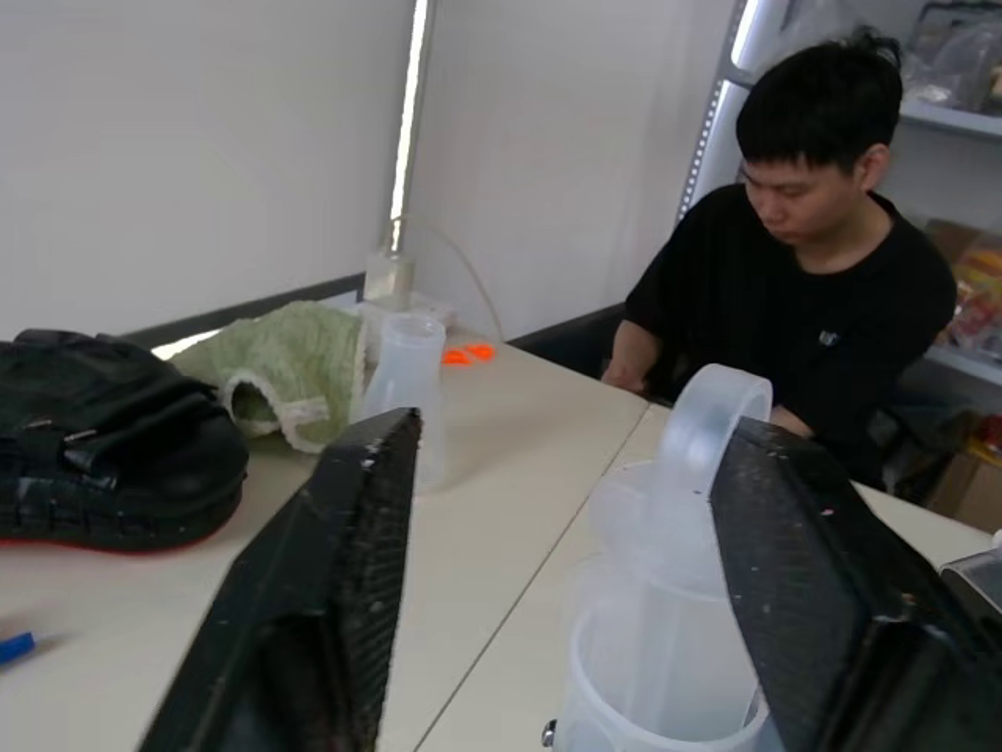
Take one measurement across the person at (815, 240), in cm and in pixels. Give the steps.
True size ≈ 38.8 cm
Opposite edges: (710, 193), (954, 302)
Size in the image = √((954 - 710)² + (302 - 193)²) = 267 px
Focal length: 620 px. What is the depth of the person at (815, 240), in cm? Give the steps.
Depth = focal length × true size / size in the image = 620 × 38.8 / 267 = 90.1 cm
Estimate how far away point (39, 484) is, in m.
0.338
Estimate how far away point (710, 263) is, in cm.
99.9
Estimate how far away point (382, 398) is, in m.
0.465
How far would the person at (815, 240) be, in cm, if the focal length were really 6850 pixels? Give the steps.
Depth = focal length × true size / size in the image = 6850 × 38.8 / 267 = 995.4 cm
